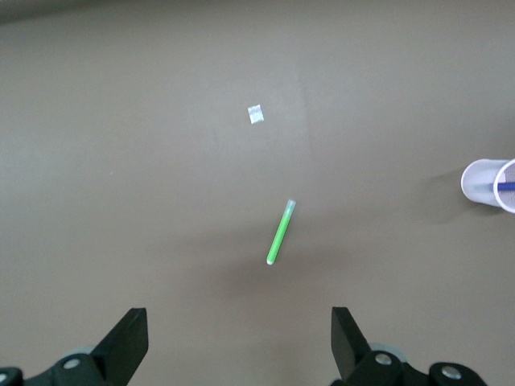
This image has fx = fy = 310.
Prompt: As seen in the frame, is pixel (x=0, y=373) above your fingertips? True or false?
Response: false

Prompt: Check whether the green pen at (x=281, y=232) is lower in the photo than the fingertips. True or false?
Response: false

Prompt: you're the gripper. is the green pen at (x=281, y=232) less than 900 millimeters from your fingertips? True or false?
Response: true

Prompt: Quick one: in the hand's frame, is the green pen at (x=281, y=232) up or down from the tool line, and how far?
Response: 44 millimeters down

